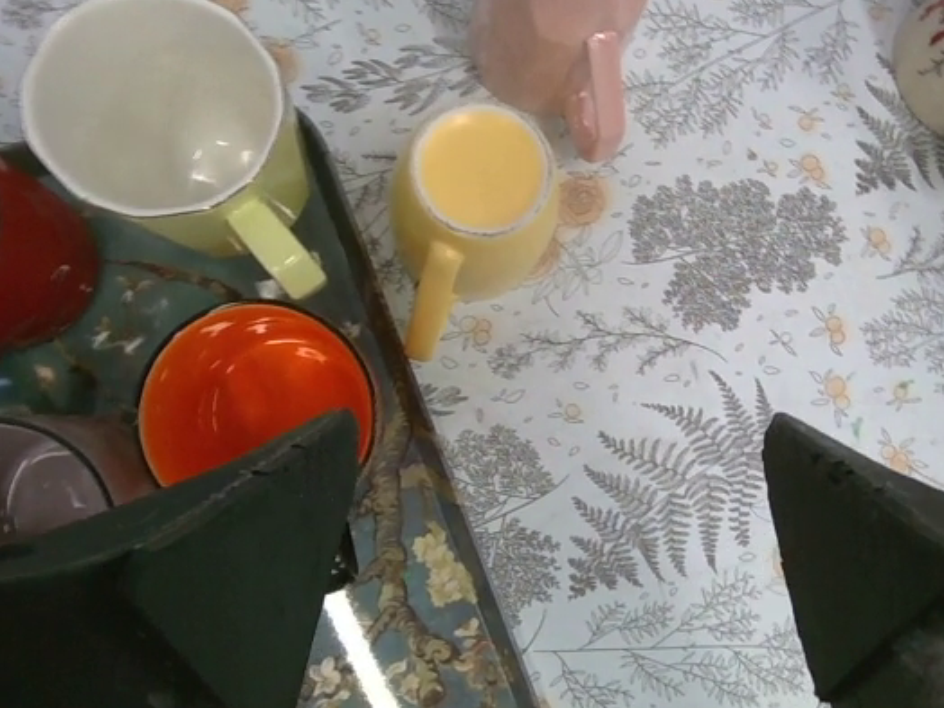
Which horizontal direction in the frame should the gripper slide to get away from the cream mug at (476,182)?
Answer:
right
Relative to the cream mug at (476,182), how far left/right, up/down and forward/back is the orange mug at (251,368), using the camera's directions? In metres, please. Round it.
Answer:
0.11 metres to the left, 0.07 metres down, 0.05 metres forward
